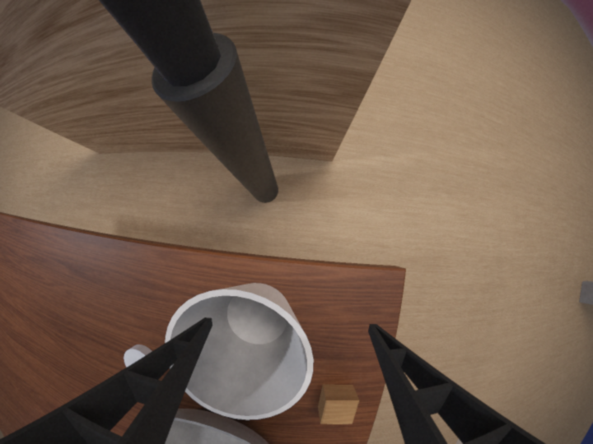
[request] Q: lateral offset of the block at (338, 404) from the end effector's fingertips. (Unit: cm)
[reply] right 3.7
[request] Which direction and how far sideways to align the fingertips with point (98, 247), in cm?
[reply] left 19.7
[request] if the hand moves 2 centimeters straight ahead, does it still fall short of the block at (338, 404)
[reply] yes
[request] how far do I still have to push forward to be even with point (205, 47)
(Unit: cm) Leave out the unit.
[reply] 7.9
[request] Along the gripper's forward direction, how far do the fingertips have left to the cup at (246, 352), in cm? Leave out the unit.
[reply] 5.2
